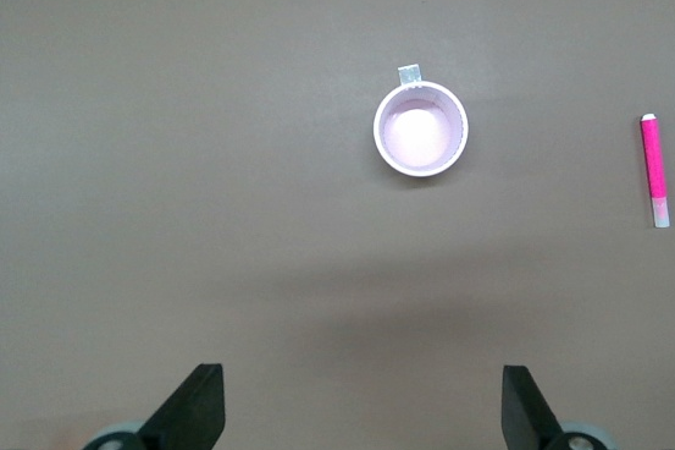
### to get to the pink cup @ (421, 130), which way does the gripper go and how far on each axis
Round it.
4 centimetres to the right / 10 centimetres up / 38 centimetres forward.

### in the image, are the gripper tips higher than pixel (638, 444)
Yes.

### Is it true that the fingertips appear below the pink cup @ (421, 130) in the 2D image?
Yes.

